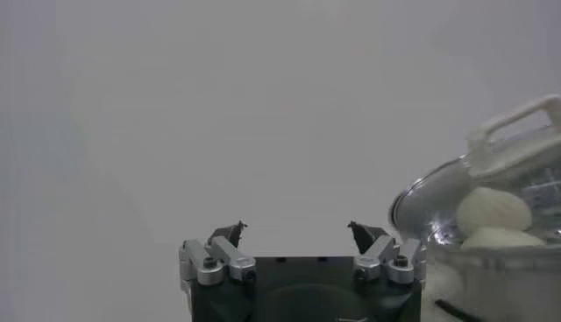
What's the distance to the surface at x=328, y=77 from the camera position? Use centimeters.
59.2 cm
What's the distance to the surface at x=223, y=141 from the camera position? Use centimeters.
58.4 cm
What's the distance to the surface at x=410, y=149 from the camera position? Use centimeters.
61.5 cm
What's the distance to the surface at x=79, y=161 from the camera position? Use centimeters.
56.4 cm
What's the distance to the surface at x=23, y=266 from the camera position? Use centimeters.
57.2 cm
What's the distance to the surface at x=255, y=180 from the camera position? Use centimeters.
59.6 cm
